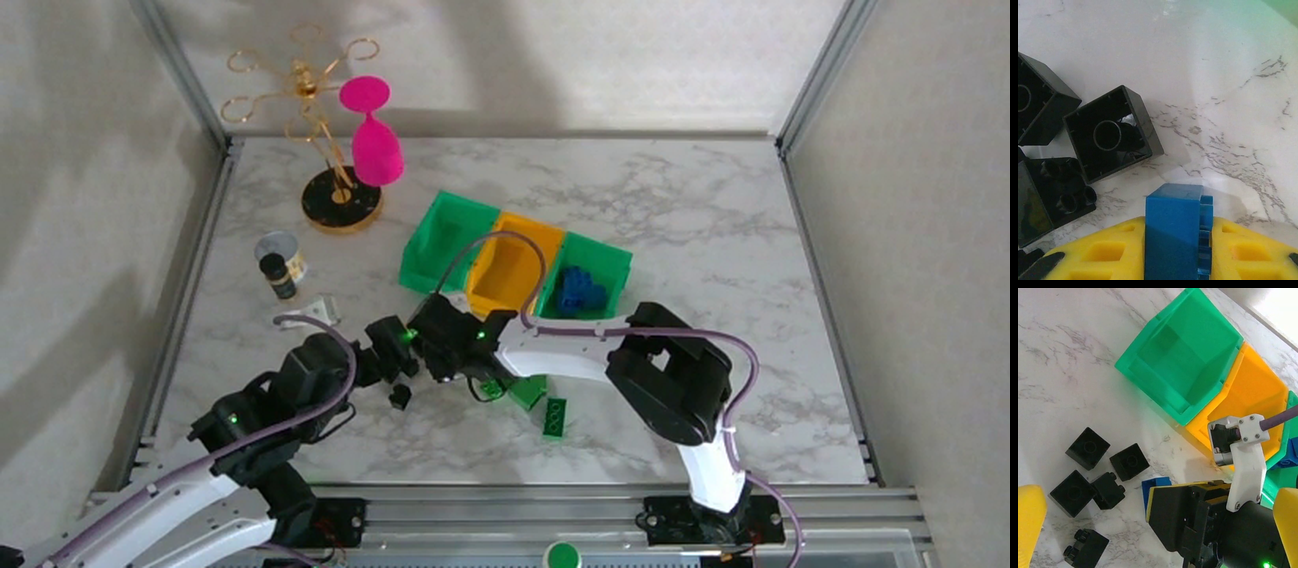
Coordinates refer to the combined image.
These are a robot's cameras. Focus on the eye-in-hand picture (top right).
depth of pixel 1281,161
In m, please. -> roughly 0.098 m
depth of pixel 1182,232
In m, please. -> roughly 0.079 m
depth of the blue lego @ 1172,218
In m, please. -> roughly 0.080 m
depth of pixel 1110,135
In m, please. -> roughly 0.104 m
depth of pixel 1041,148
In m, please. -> roughly 0.133 m
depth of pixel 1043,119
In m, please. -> roughly 0.110 m
